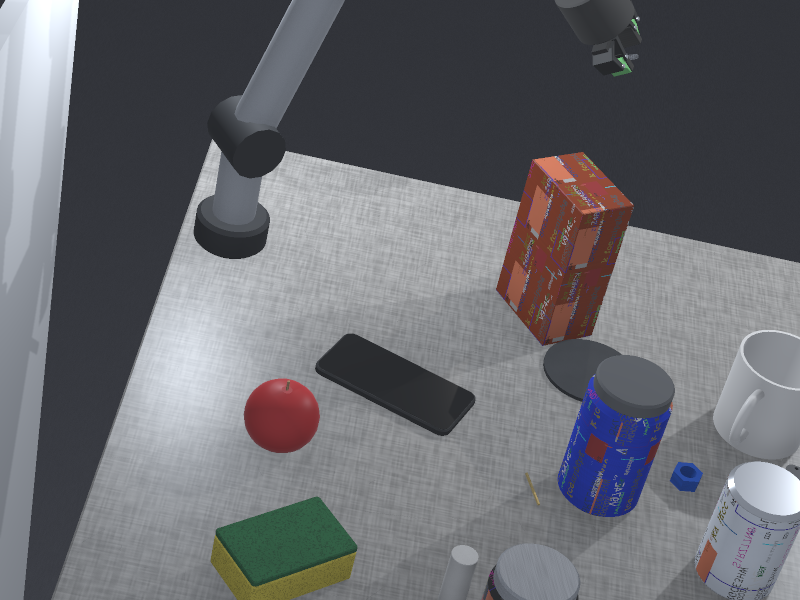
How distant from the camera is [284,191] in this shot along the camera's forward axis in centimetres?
198.9

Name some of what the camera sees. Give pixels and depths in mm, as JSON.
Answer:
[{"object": "phone", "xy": [396, 384], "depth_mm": 1757}, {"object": "box", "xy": [563, 247], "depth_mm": 1797}]

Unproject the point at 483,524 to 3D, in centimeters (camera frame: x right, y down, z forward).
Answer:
(7.5, 20.2, 164.0)

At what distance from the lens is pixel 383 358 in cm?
178.4

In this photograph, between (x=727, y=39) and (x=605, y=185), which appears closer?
(x=605, y=185)

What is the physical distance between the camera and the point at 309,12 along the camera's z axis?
1.742m

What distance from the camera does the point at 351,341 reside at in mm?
1795

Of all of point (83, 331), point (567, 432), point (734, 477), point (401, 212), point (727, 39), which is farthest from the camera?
point (727, 39)

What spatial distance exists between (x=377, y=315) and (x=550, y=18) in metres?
2.550

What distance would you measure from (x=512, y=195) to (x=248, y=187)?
1862 mm

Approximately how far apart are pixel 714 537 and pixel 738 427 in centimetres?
16.1

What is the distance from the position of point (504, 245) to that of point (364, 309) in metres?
0.214

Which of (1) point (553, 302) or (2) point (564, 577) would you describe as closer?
(2) point (564, 577)

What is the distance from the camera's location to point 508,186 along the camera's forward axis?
368.2cm

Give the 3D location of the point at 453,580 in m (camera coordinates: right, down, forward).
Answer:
(0.044, 0.233, 1.513)

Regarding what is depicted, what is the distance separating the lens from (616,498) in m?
1.656

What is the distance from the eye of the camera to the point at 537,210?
1826 millimetres

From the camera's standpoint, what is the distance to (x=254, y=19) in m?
4.013
